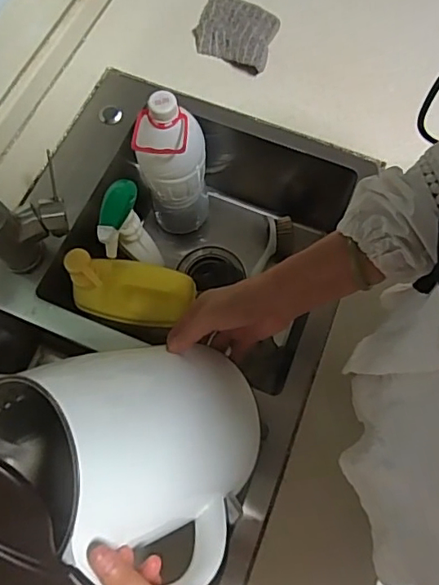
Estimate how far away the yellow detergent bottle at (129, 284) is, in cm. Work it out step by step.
Edge pixels: (64, 268), (196, 295)
Physical size ≈ 15.7 cm
Size in pixels = √((196 - 64)² + (295 - 268)²) = 135 px
Focal length ≈ 520 px
Depth = focal length · physical size / size in pixels = 520 · 15.7 / 135 = 60.5 cm
